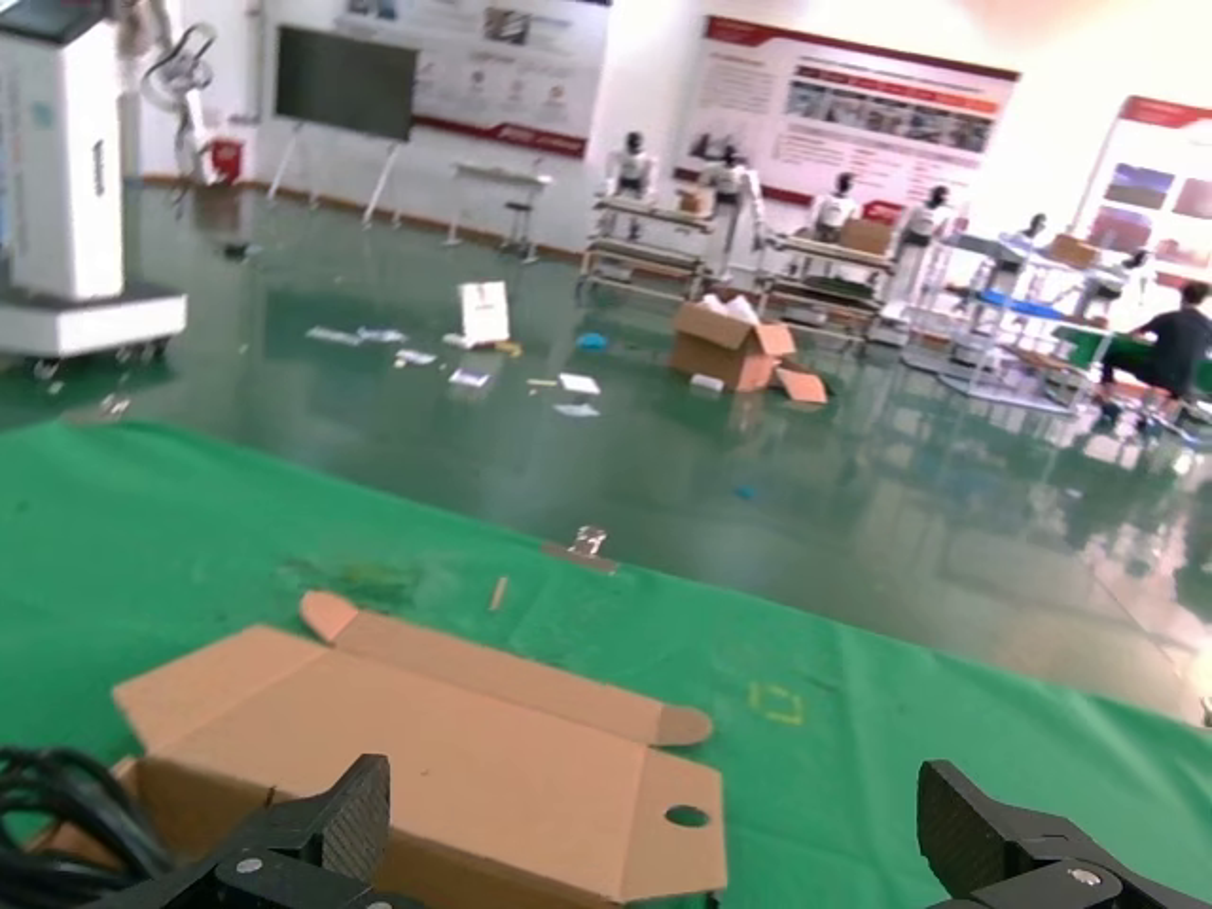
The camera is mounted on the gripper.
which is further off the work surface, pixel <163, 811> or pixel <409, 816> It's pixel <409, 816>.
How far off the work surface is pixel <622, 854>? Its height is 3.9 centimeters.
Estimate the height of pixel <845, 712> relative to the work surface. Its height is 0.0 centimeters.
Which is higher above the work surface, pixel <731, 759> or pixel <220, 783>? Pixel <220, 783> is higher.
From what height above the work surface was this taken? It's 33.6 centimeters up.
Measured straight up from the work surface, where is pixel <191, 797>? Its height is 3.3 centimeters.
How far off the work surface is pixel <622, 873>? Its height is 4.4 centimeters.
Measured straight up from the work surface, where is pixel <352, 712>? Its height is 1.9 centimeters.
